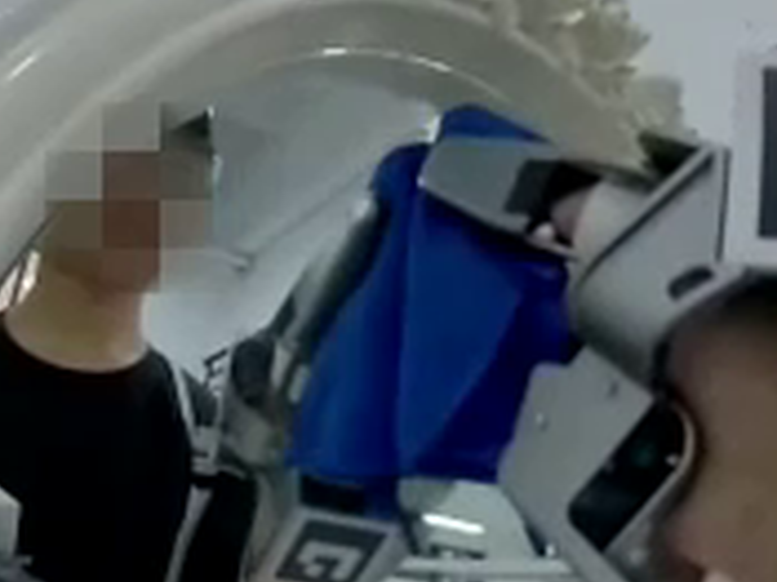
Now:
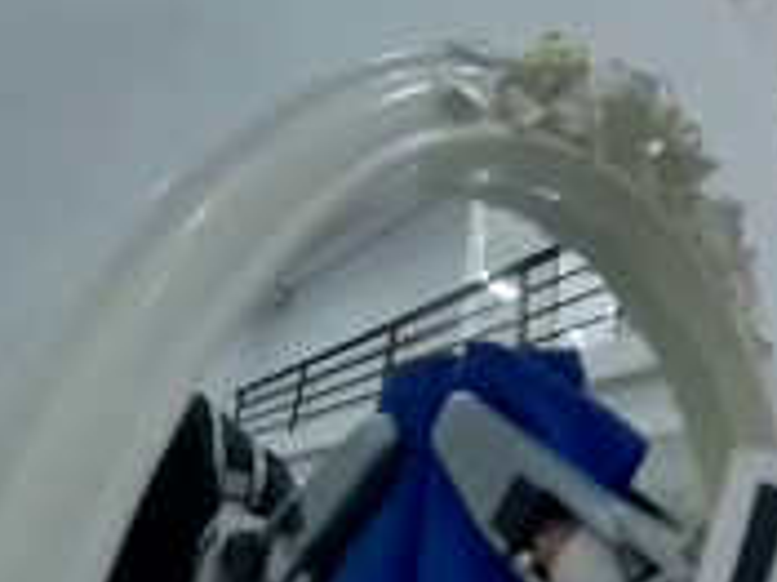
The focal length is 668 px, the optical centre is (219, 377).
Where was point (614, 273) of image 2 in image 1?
hidden
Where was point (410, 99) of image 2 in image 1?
out of view
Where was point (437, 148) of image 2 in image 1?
[308, 9]
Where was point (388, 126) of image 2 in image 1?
out of view
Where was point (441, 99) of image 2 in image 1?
out of view
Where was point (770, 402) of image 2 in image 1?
hidden
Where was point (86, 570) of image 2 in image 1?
out of view
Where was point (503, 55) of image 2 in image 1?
out of view
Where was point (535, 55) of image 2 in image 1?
out of view
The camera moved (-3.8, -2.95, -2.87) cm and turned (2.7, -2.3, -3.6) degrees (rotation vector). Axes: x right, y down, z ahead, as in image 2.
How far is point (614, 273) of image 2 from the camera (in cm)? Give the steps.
Match in image 1: hidden, so can't triangulate
Depth ~ 37.6 cm
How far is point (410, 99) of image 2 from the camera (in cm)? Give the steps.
Match in image 1: out of view, so can't triangulate
Depth ~ 25.8 cm
